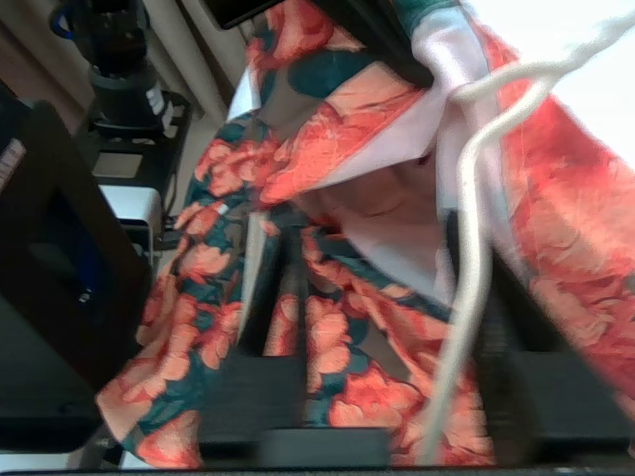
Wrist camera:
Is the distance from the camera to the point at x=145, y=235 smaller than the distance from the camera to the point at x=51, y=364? No
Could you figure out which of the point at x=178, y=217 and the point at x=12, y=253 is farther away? The point at x=178, y=217
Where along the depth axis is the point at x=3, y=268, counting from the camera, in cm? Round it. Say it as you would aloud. Twenty-eight centimetres
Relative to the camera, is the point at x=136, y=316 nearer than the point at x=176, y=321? No
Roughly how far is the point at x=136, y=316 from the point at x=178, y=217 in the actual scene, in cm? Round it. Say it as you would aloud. Seventeen centimetres
